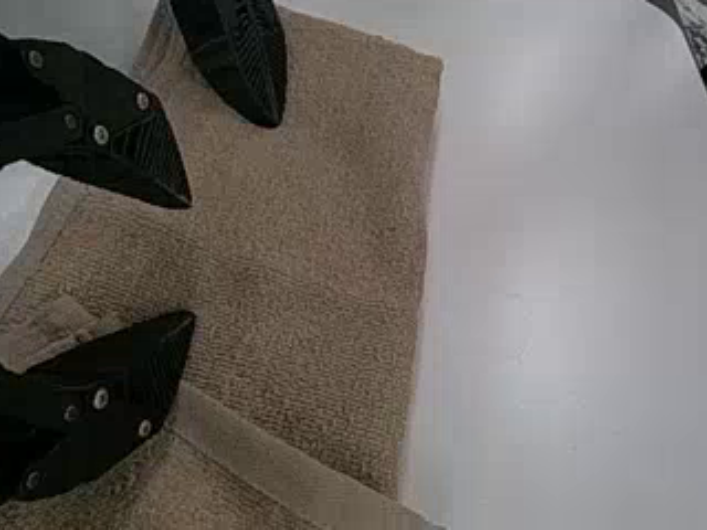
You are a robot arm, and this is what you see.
- How far away does the surface at 321,213 sit from the point where this was shot (cm)? A rough figure will do. Return JSON.
- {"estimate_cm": 24}
- Determine whether the surface at 222,422 is located at a distance greater than 33 centimetres from the camera. Return JSON.
- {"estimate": false}
- Let me know the depth of the surface at 436,219. Measure in cm. A rough figure will do. Return JSON.
- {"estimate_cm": 29}
- Does the surface at 586,215 lie farther from the camera than the surface at 392,486? Return JSON.
- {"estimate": true}
